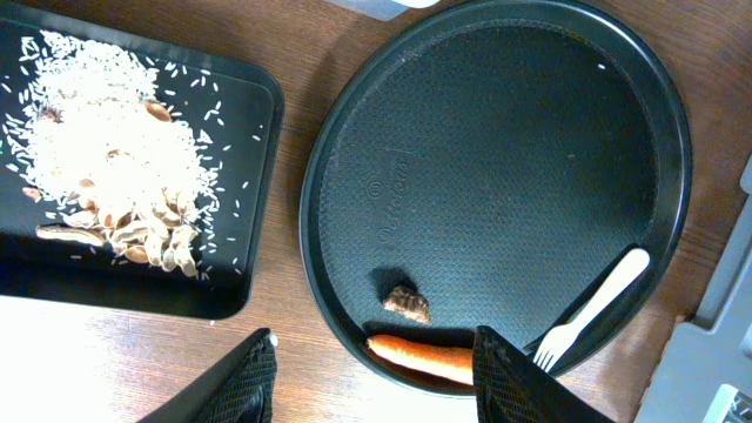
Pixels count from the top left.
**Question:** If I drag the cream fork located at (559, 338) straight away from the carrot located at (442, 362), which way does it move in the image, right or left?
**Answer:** right

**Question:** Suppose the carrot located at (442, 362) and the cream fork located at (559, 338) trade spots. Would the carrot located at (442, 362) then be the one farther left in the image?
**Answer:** no

